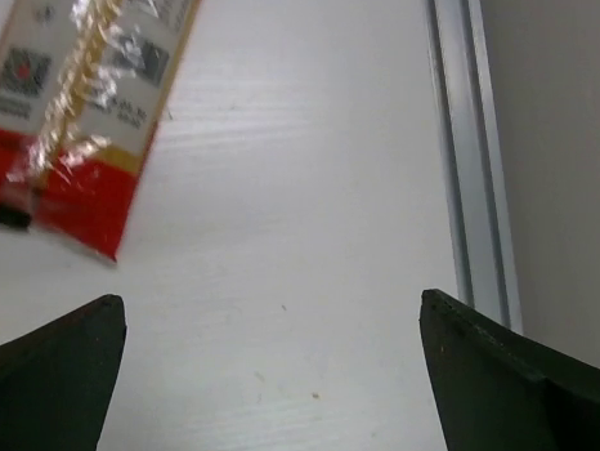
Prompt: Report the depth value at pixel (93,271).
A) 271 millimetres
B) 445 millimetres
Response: A)

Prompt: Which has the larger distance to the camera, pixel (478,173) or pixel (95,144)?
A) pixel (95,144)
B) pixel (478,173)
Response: B)

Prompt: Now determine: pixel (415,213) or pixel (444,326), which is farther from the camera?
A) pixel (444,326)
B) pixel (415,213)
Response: B)

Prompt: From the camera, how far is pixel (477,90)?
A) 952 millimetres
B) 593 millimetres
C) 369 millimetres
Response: C)

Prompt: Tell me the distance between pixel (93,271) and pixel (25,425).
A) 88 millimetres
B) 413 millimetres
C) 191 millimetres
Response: C)

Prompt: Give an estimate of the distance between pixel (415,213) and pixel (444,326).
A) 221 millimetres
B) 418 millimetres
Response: A)

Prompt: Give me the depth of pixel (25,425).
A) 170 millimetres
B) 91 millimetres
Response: B)

